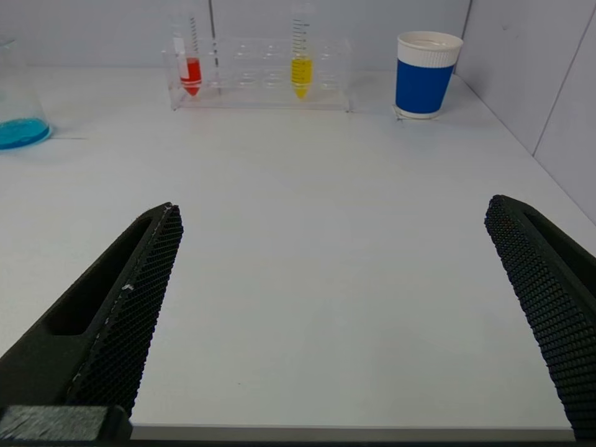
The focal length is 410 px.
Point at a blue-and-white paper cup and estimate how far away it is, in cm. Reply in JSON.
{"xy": [428, 51], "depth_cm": 46.1}
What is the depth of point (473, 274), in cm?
30.5
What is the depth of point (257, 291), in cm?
28.9
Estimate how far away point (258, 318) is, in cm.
27.0
